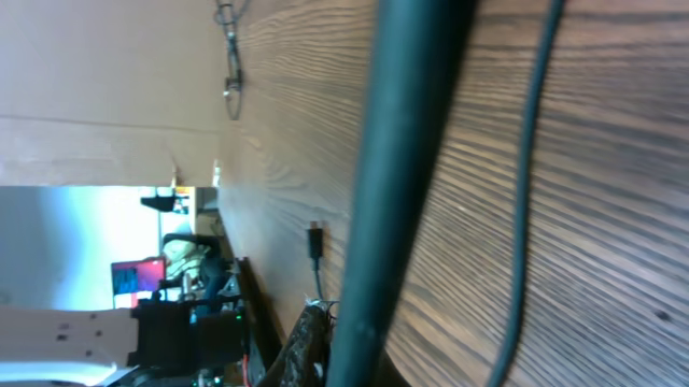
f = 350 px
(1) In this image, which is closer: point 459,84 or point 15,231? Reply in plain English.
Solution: Comparing point 459,84 with point 15,231, the nearer to the camera is point 459,84.
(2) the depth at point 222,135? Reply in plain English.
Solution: The distance between the lens and point 222,135 is 82.0 cm.
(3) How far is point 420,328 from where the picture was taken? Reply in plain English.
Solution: The depth of point 420,328 is 17.7 cm.
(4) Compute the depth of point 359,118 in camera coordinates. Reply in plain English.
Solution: In camera coordinates, point 359,118 has a depth of 23.3 cm.
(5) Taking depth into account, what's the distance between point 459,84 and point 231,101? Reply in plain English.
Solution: distance from point 459,84 to point 231,101 is roughly 61.1 cm
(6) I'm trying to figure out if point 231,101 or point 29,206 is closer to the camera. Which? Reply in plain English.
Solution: Between point 231,101 and point 29,206, the one closer to the camera is point 231,101.
